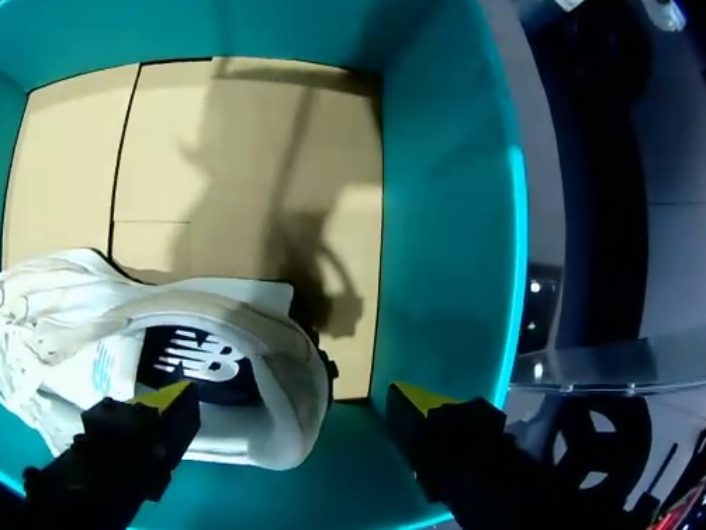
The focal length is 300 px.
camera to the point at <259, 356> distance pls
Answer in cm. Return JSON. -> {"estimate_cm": 10.9}
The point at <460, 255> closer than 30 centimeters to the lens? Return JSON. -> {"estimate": true}
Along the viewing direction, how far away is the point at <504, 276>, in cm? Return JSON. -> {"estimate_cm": 11.2}
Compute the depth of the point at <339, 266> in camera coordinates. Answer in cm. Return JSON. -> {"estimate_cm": 22.2}
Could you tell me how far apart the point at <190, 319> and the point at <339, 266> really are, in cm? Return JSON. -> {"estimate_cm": 12.9}
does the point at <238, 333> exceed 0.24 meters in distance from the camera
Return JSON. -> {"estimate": false}
